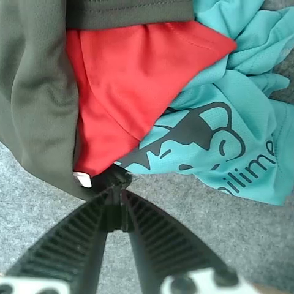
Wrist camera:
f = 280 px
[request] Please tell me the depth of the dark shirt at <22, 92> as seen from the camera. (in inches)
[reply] 6.8 in
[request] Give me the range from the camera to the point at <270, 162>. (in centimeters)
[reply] 21.0 cm
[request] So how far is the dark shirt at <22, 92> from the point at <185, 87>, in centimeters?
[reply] 10.3 cm
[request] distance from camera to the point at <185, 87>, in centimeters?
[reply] 17.3 cm
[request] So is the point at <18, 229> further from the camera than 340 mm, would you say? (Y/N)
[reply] N
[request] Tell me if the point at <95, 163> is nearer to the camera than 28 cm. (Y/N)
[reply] Y
